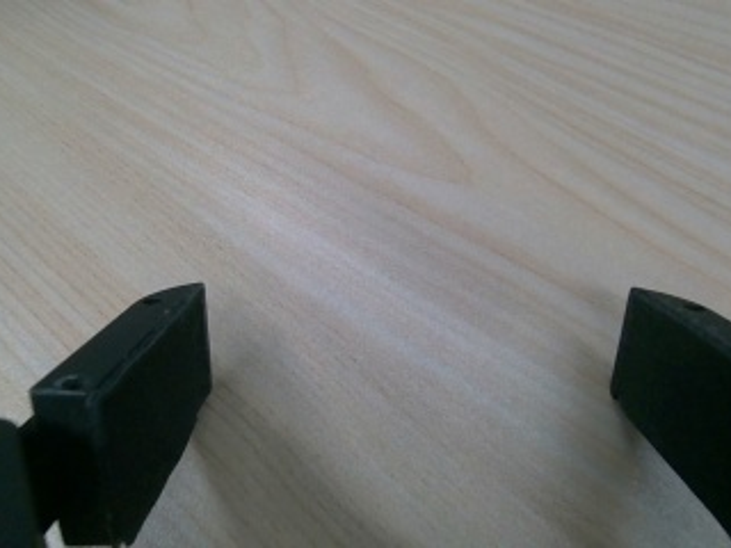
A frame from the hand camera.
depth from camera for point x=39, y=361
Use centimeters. About 10.3 centimeters from the camera.
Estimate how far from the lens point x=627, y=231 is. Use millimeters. It's about 120 millimeters away.
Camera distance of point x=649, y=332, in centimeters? Around 7.8 centimeters.
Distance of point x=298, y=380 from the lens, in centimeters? 10.2 centimeters from the camera.
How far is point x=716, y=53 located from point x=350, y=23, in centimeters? Approximately 11.3 centimeters.
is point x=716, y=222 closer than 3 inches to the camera no
